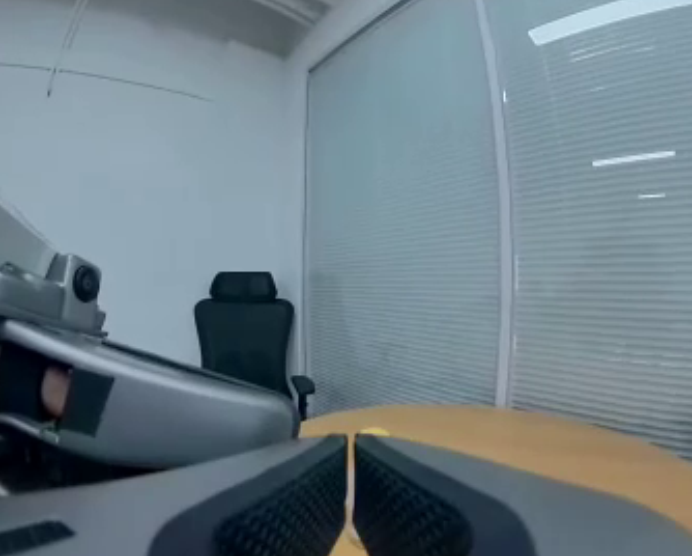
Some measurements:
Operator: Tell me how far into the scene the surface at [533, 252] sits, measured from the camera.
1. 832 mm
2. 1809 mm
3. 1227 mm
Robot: 1. 832 mm
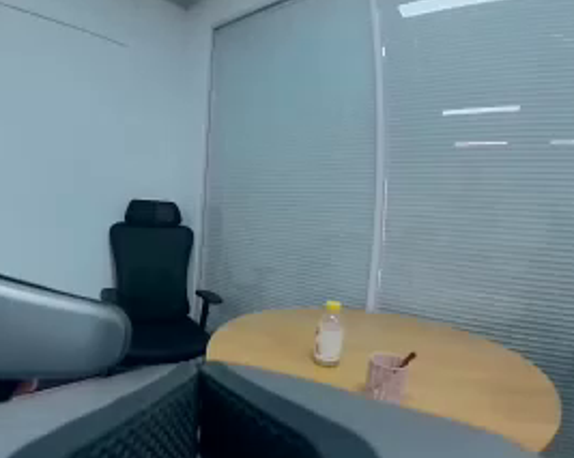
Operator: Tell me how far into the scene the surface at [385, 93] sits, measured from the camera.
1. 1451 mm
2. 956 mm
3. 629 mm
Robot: 1. 1451 mm
